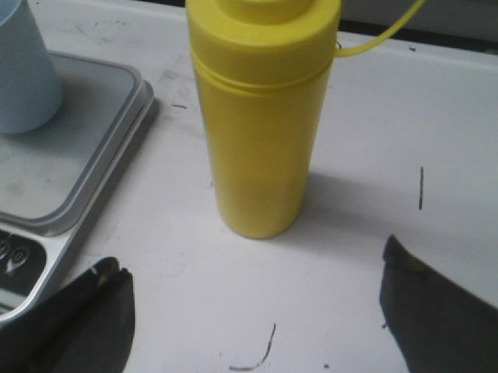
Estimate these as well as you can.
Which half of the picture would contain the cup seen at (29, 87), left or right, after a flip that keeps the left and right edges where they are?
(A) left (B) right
A
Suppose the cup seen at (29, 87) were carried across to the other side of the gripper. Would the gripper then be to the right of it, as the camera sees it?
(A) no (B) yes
A
